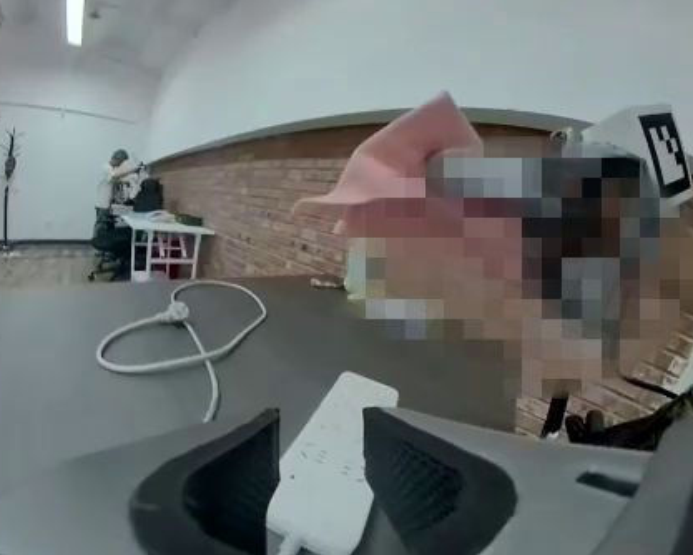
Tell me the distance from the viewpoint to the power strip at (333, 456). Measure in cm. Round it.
Roughly 20 cm

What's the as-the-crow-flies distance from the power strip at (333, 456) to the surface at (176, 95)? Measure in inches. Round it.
Roughly 151 in

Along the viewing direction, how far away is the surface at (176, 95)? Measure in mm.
Roughly 2319 mm

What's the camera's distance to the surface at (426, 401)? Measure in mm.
Roughly 374 mm

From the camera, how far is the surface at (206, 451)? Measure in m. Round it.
Roughly 0.06 m

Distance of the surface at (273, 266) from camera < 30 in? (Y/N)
N

